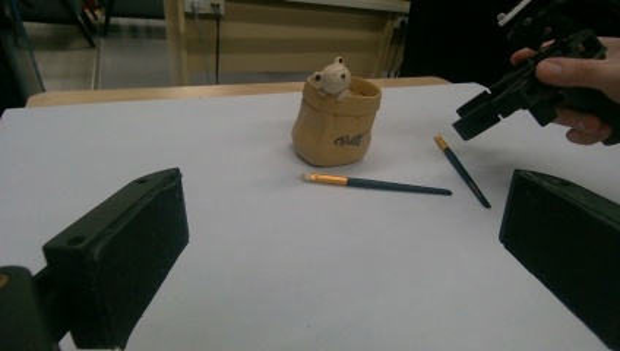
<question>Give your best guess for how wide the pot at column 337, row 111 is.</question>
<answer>The pot at column 337, row 111 has a width of 0.075 metres.</answer>
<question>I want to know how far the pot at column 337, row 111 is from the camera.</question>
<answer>In camera coordinates, the pot at column 337, row 111 has a depth of 0.294 metres.</answer>
